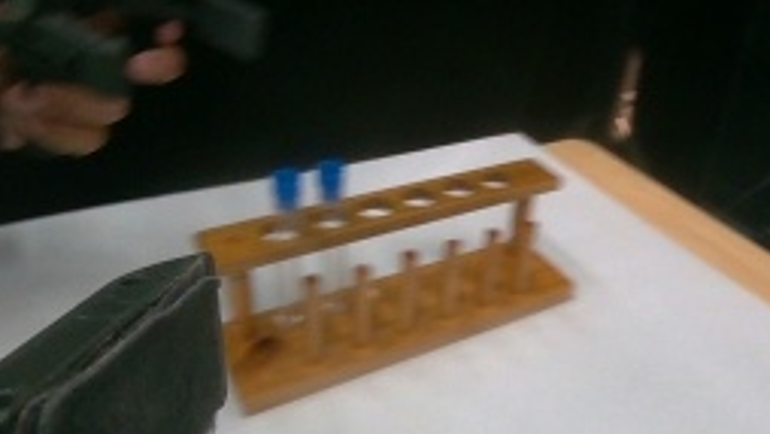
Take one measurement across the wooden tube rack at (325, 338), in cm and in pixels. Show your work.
True size ~ 10.4 cm
Opposite edges: (373, 193), (414, 354)
Size in the image = sqrt((414 - 373)**2 + (354 - 193)**2) = 166 px
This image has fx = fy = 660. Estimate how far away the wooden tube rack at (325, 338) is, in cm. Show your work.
Depth = focal length * true size / size in the image = 660 * 10.4 / 166 = 41.3 cm
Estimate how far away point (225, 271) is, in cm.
34.4
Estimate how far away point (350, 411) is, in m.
0.377
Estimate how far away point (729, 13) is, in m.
1.423
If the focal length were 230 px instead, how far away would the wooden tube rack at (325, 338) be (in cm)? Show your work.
Depth = focal length * true size / size in the image = 230 * 10.4 / 166 = 14.4 cm
